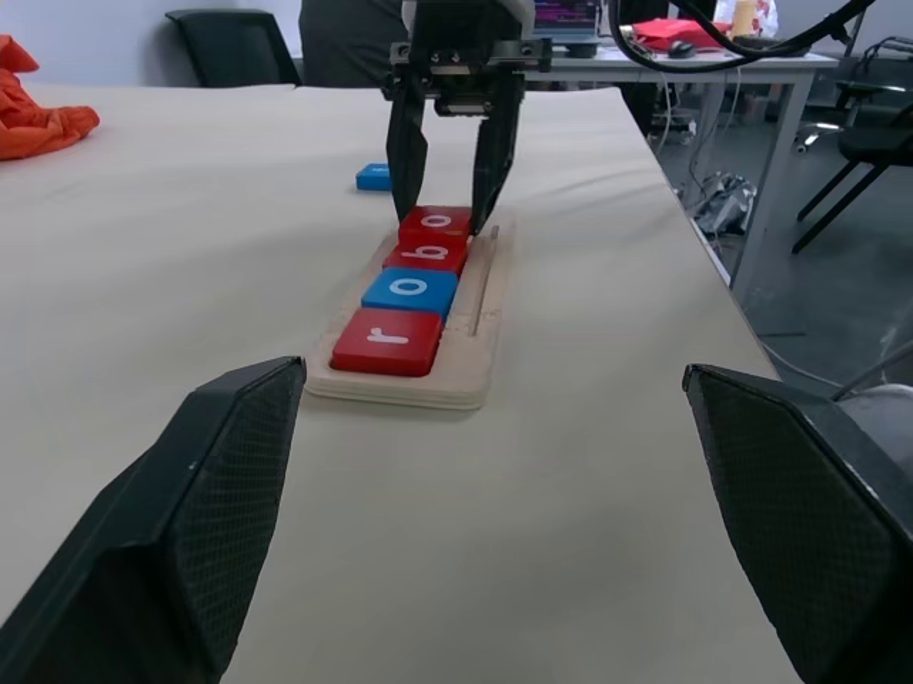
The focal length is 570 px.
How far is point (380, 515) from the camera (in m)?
0.132
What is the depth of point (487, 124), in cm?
25.6
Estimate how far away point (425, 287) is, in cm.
21.0
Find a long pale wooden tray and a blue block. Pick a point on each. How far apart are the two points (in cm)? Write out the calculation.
Long pale wooden tray: at (458, 384), depth ≈ 16.7 cm
Blue block: at (401, 288), depth ≈ 20.8 cm
Difference in the image plane ≈ 3.8 cm
Depth difference = 20.8 − 16.7 = 4.1 cm
Distance = √(difference in the image plane² + depth difference²) = √(3.8² + 4.1²) = 5.6 cm
